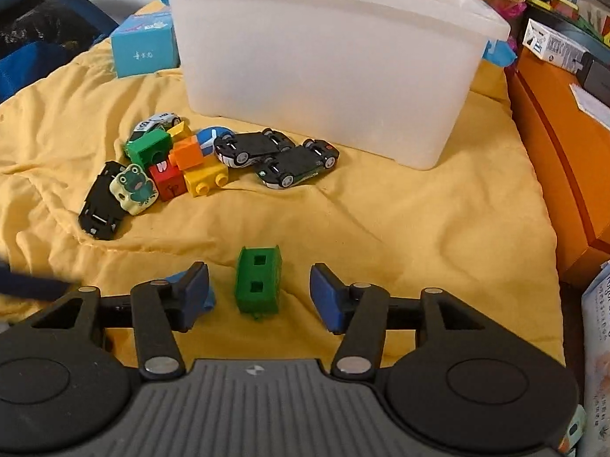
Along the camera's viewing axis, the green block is 16.5 centimeters out.
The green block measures 2.3 centimeters across.
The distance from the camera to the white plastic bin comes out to 22.4 centimeters.
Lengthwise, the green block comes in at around 3.8 centimeters.
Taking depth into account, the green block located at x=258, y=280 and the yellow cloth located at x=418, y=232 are 11.3 centimeters apart.
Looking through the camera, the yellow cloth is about 20.0 centimeters away.
